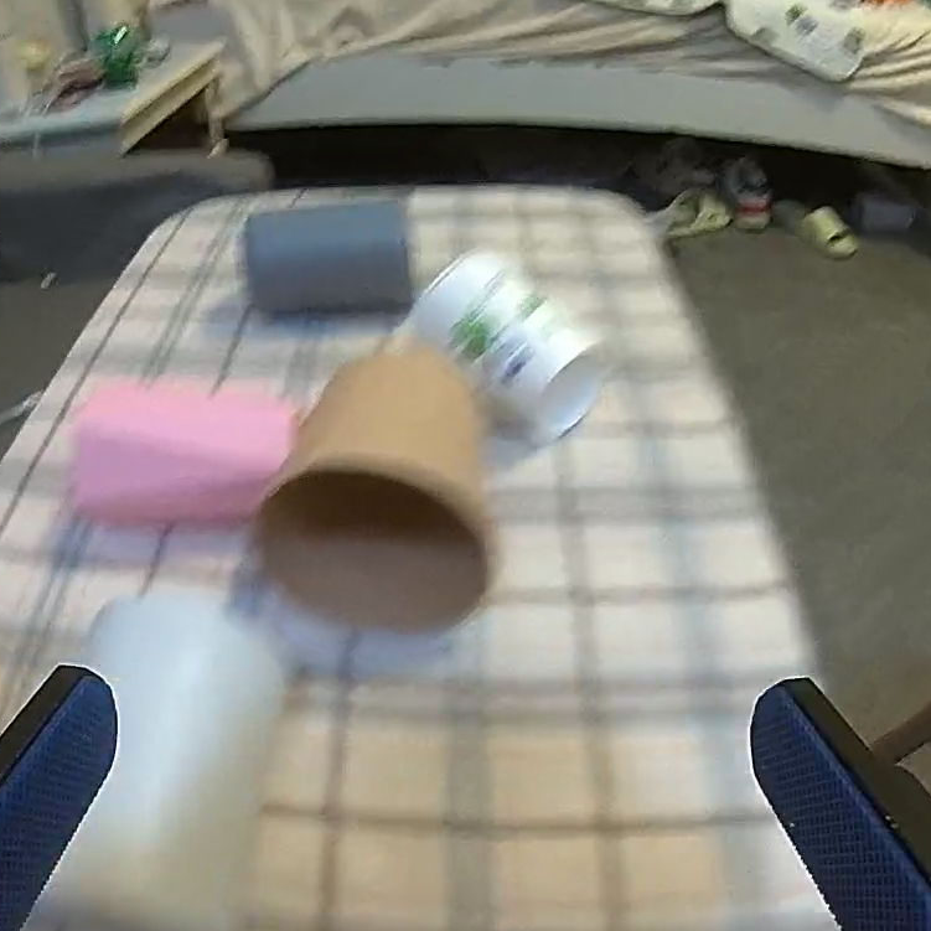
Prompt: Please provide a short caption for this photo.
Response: Assorted objects between gripper fingers

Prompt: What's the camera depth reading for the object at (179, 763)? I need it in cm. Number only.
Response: 19.1

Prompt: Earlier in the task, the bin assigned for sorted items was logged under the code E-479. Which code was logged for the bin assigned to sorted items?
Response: E-479

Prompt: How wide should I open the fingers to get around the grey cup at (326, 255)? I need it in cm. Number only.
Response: 9.7

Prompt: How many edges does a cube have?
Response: Twelve edges

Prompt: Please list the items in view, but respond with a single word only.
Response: Cups

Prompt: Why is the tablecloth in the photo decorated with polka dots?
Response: The tablecloth has a plaid pattern rather than polka dots.

